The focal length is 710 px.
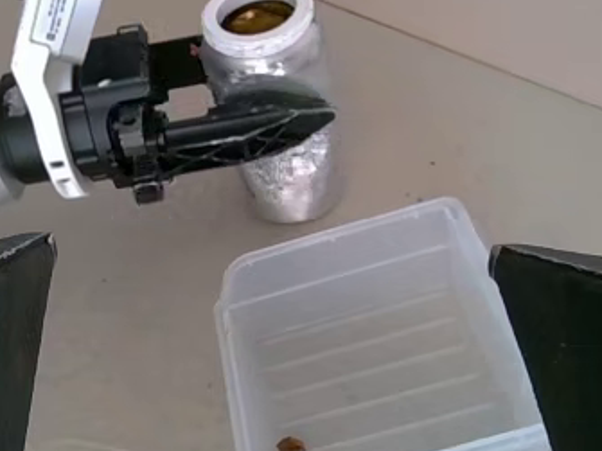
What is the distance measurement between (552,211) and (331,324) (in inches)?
4.34

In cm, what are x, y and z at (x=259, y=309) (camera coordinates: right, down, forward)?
(-1.8, 3.6, 31.1)

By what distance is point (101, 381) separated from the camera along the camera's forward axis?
0.311 meters

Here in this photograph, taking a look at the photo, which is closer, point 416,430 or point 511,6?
point 416,430

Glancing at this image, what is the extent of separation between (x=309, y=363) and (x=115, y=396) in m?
0.086

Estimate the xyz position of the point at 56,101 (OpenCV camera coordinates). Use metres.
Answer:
(-0.093, -0.047, 0.261)

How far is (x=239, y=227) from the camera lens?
1.168 feet

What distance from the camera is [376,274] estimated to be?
1.037ft

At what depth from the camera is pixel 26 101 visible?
0.844 feet

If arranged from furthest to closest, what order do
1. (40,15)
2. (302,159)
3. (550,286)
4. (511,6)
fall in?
(511,6)
(302,159)
(40,15)
(550,286)

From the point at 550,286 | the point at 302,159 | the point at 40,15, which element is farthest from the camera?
the point at 302,159

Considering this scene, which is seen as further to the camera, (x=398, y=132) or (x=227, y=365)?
(x=398, y=132)

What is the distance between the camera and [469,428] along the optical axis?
10.45 inches

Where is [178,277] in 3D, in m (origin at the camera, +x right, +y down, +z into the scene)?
(-0.059, 0.025, 0.341)

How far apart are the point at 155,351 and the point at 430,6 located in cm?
27.4

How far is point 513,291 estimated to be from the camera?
102 mm

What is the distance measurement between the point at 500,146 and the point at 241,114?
5.68 inches

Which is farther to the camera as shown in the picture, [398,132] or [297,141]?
[398,132]

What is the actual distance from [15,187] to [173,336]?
0.096 m

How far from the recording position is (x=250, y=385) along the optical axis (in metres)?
0.282

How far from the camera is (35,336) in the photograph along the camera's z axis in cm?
9.3

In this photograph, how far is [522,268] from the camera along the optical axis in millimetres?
99

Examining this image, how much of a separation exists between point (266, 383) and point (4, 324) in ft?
0.731
